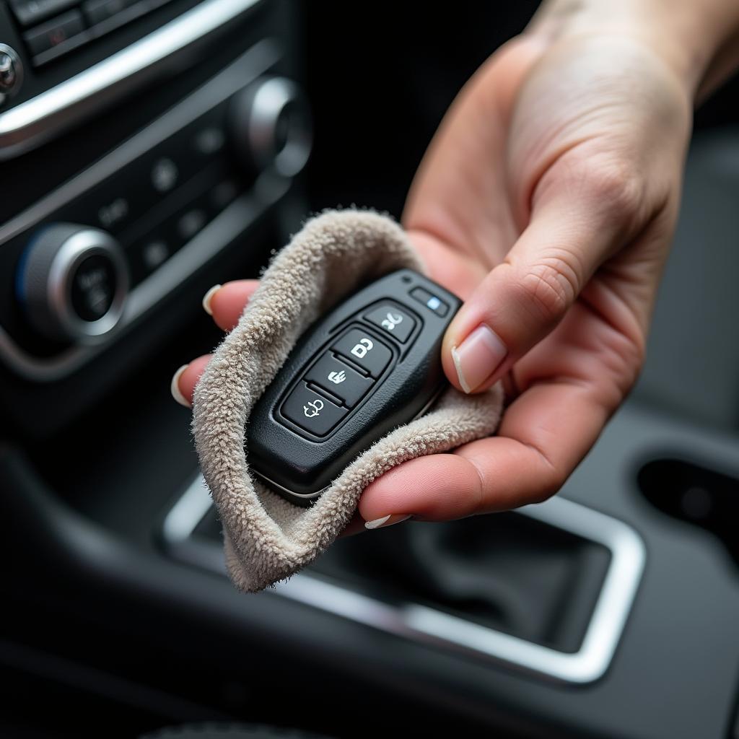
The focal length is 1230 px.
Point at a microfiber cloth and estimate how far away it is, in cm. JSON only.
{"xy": [258, 364], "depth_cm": 35.8}
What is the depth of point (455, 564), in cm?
47.3
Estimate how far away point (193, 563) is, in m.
0.447
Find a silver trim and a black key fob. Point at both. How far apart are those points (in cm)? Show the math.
Silver trim: at (452, 624), depth ≈ 43.7 cm
Black key fob: at (351, 382), depth ≈ 37.0 cm
Difference across the image ≈ 9.4 cm
Depth difference = 43.7 - 37.0 = 6.7 cm
Distance = √(difference across the image² + depth difference²) = √(9.4² + 6.7²) = 11.5 cm
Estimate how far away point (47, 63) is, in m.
0.394
